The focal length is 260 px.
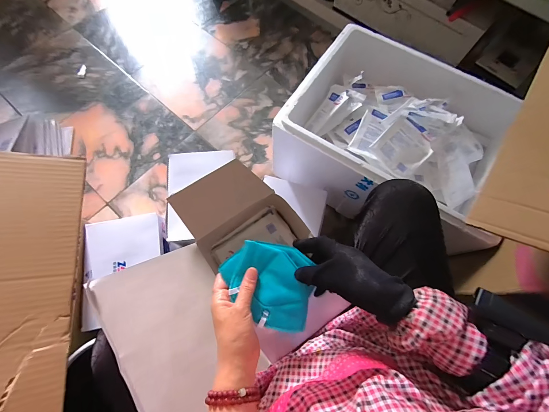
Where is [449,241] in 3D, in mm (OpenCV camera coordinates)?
(439, 90, 644)

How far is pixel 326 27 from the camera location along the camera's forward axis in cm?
110.6

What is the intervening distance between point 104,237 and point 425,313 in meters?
0.73

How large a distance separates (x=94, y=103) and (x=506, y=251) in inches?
54.07

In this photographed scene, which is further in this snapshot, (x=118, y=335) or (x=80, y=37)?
(x=80, y=37)

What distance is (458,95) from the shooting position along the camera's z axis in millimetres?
707

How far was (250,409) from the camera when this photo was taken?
0.30m

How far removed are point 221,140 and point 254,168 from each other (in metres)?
0.17

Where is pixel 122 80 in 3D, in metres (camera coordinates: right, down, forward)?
(-0.615, -0.508, 1.036)

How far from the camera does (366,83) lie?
0.83 m

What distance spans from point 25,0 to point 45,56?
29.9cm

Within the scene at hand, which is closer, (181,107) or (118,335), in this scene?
(118,335)

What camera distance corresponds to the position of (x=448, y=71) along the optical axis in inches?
27.19

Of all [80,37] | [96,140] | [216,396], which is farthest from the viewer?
[80,37]

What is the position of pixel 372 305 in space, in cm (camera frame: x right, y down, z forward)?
(12.1, 12.3, 31.8)

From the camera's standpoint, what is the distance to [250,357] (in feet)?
1.08

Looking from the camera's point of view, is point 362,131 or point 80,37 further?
point 80,37

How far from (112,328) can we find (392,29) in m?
1.19

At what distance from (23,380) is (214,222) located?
0.32 meters

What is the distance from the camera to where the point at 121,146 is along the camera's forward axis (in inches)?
37.17

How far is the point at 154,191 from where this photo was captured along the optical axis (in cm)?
89.4

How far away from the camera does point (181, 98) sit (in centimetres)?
102.1

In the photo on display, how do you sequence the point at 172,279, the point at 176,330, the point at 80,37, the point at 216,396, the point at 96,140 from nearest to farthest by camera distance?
the point at 216,396 < the point at 176,330 < the point at 172,279 < the point at 96,140 < the point at 80,37
